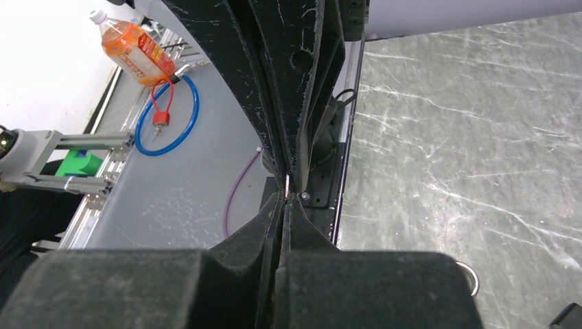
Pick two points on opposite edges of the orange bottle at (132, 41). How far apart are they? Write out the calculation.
Actual size ≈ 9.7 cm
Endpoints: (115, 61), (143, 30)
Size in the image = √((143 - 115)² + (61 - 30)²) = 42 px
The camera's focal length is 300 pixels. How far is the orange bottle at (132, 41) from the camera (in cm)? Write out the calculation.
Depth = focal length · actual size / size in the image = 300 · 9.7 / 42 = 69.3 cm
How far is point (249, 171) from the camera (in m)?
0.533
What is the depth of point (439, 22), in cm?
55.0
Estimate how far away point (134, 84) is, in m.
0.836
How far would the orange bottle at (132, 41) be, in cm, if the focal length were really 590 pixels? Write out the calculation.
Depth = focal length · actual size / size in the image = 590 · 9.7 / 42 = 136.3 cm
